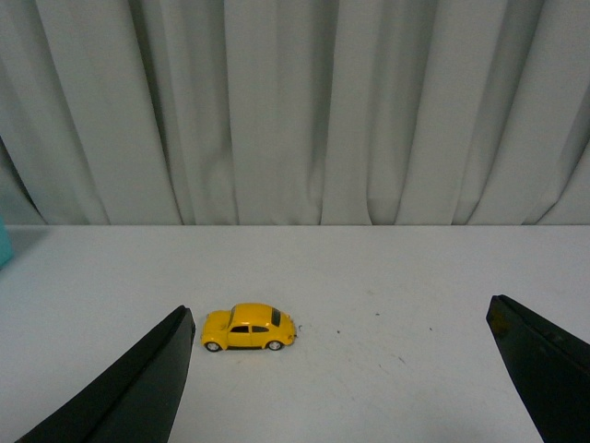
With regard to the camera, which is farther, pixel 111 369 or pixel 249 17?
pixel 249 17

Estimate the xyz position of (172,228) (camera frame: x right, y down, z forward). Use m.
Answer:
(-0.215, 0.004, 0.645)

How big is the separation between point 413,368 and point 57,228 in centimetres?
62.2

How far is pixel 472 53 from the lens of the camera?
432 millimetres

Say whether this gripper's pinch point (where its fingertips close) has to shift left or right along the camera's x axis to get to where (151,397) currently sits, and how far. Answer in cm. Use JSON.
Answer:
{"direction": "left", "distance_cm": 3.8}

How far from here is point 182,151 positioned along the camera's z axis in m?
0.53

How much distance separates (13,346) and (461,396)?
19.52 inches

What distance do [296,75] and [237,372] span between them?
1.189 ft

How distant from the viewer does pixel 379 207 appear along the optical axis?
0.59 m

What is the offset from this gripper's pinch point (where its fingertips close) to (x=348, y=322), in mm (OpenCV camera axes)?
(57, 95, 347)

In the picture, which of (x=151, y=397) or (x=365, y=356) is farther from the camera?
(x=365, y=356)

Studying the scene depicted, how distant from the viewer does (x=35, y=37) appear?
44.9cm

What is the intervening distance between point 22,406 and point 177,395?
14.99 inches

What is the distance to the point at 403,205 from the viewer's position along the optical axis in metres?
0.57

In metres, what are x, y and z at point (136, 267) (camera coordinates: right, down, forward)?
(-0.238, 0.062, 0.550)

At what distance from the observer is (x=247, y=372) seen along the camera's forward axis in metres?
0.39

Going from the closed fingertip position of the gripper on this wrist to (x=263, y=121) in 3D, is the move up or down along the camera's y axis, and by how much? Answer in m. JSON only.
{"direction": "up", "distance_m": 0.164}

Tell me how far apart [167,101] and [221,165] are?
0.387 feet

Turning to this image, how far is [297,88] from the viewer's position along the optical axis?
1.569 ft

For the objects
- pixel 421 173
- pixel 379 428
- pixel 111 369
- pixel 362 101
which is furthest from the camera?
pixel 421 173

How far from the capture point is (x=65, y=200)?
598 millimetres

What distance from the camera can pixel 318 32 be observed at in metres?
0.45

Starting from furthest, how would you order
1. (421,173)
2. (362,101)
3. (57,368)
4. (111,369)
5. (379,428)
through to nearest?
1. (421,173)
2. (362,101)
3. (57,368)
4. (379,428)
5. (111,369)

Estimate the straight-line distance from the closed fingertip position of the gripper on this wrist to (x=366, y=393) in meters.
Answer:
0.31

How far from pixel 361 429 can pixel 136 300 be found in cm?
32.5

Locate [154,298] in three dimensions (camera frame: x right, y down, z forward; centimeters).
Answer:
(-18.9, 9.7, 49.1)

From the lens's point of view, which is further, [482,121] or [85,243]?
[85,243]
